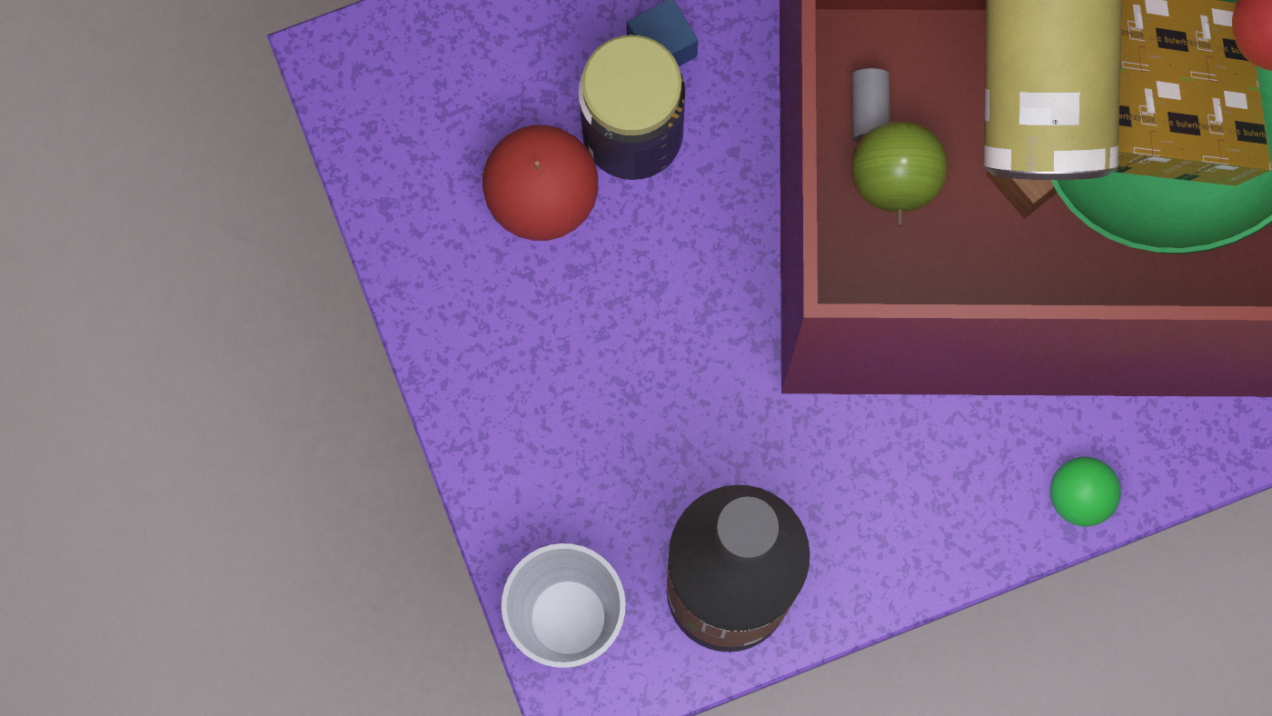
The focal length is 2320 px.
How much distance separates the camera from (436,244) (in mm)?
1475

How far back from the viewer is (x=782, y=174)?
4.768 feet

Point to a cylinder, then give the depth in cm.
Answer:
(869, 100), 146.4 cm

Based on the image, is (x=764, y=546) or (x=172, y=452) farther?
(x=172, y=452)

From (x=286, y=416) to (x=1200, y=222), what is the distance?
980 millimetres

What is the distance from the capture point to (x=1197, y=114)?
4.458ft

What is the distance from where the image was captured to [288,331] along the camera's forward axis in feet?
7.022

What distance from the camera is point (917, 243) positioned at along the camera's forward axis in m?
1.470

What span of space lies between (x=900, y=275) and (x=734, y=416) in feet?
0.454

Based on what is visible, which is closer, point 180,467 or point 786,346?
point 786,346

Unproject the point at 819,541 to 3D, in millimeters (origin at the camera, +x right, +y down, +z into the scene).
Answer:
(114, 113, 1436)

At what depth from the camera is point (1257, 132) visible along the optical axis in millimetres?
1379

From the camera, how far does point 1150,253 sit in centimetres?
146.8

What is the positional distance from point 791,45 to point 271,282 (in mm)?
902

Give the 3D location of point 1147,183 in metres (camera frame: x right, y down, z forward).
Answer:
(0.317, -0.108, 1.440)

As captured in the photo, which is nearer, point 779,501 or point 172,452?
point 779,501

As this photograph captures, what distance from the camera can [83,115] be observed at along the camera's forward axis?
2183mm

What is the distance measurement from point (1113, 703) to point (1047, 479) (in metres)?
0.688

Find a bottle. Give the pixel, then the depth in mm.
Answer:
(735, 567), 1178 mm
